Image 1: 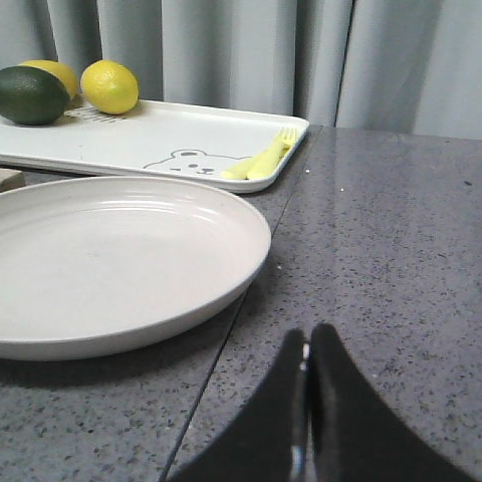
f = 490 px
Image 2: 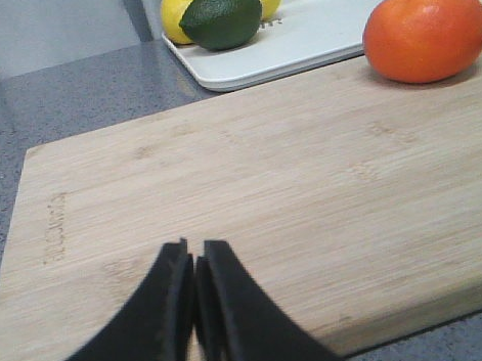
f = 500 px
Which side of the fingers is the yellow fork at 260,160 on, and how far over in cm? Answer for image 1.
left by 4.6 centimeters

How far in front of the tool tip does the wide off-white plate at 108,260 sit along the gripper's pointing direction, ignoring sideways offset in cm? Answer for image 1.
18.5 centimeters

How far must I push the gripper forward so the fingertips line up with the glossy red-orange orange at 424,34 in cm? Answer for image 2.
20.5 centimeters

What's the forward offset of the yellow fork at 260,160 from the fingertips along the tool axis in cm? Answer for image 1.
37.6 centimeters

